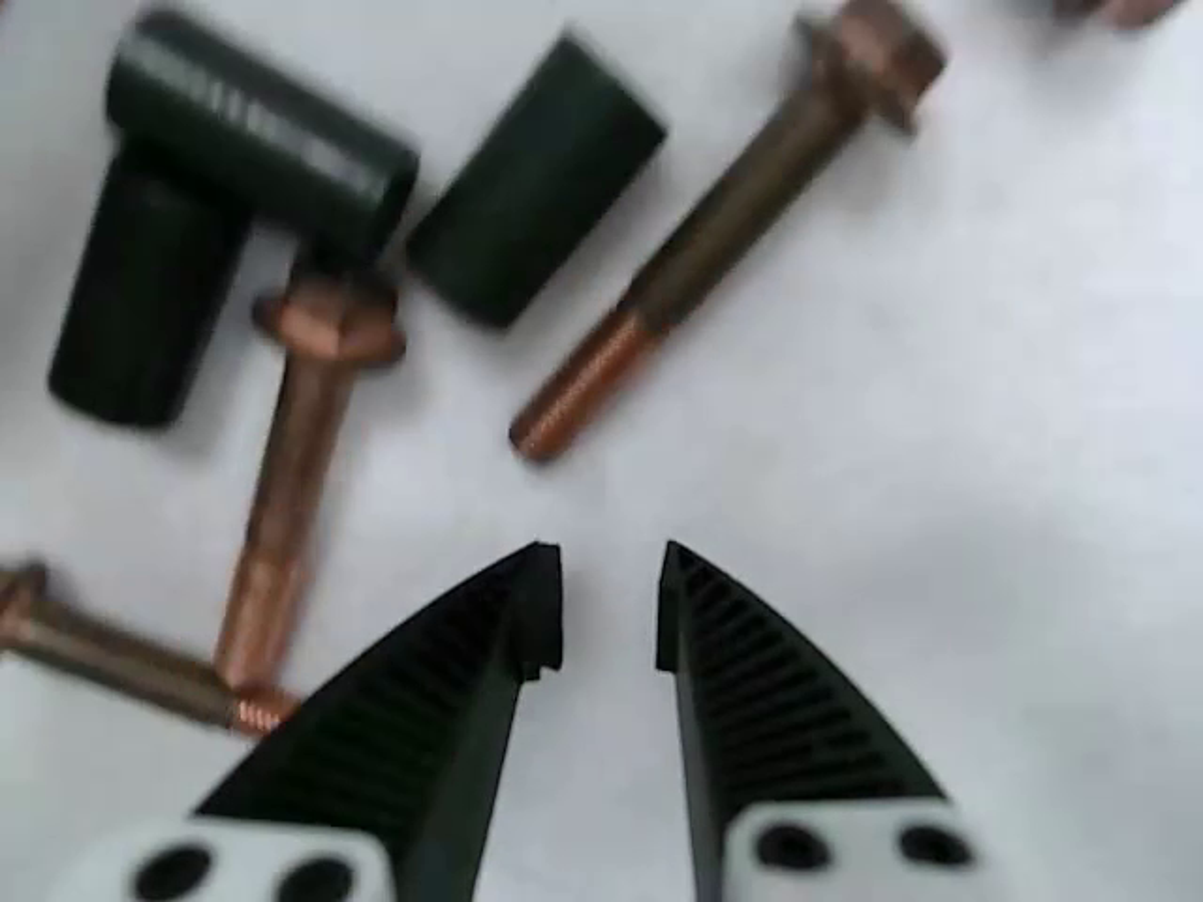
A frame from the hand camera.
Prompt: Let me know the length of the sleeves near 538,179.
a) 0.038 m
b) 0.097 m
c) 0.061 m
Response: a

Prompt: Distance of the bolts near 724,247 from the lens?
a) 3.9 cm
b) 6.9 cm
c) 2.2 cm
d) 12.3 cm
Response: d

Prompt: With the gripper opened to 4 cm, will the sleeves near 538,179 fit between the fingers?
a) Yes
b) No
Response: a

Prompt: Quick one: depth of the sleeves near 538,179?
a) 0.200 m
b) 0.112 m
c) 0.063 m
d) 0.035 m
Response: b

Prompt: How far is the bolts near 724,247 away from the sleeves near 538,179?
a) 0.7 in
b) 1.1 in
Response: b

